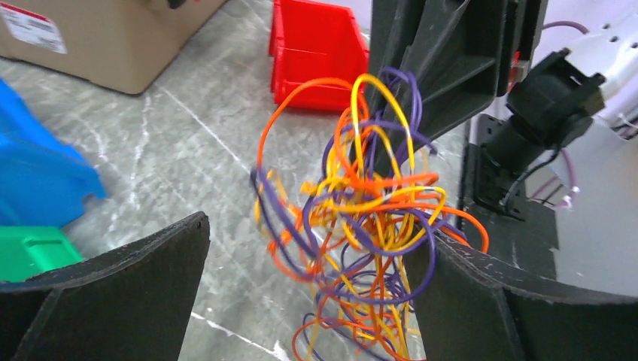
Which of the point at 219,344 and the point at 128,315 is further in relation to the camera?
the point at 219,344

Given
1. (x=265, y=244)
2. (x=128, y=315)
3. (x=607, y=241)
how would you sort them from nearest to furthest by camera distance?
(x=128, y=315), (x=265, y=244), (x=607, y=241)

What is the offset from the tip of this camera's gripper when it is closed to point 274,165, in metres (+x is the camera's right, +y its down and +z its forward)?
(-0.043, -0.037, 0.221)

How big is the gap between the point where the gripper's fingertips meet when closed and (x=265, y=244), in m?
0.173

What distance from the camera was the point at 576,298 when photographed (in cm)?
5.8

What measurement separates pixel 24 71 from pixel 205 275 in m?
0.330

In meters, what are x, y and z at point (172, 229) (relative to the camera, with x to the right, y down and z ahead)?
(-0.053, 0.017, 0.117)

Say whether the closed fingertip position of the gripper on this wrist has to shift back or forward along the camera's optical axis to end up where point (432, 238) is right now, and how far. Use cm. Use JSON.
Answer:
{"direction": "back", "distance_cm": 3.8}

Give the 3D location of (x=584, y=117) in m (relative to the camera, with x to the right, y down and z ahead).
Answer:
(0.283, -0.069, 0.342)

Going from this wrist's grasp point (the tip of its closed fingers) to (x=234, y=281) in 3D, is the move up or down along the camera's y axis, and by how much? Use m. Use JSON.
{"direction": "down", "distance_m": 0.068}

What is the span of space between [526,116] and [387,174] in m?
0.321

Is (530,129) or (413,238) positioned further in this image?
(530,129)

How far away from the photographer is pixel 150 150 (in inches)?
13.49

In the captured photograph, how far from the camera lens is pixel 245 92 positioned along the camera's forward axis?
43.6cm

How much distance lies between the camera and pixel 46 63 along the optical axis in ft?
1.185

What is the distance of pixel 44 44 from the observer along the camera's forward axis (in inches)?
13.39

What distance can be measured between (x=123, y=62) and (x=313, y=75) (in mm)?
257

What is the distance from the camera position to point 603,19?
54.2 centimetres

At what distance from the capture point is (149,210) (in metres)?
0.301

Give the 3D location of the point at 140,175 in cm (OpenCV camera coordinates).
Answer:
(-17.7, -0.7, 32.1)

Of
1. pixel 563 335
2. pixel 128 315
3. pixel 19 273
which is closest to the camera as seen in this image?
pixel 563 335

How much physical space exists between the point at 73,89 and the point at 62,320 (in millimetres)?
405

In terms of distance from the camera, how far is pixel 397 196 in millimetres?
116

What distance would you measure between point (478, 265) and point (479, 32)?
11.3cm

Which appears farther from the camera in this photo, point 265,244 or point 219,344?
point 265,244

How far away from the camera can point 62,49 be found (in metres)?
0.339

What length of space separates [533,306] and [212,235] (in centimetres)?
27.9
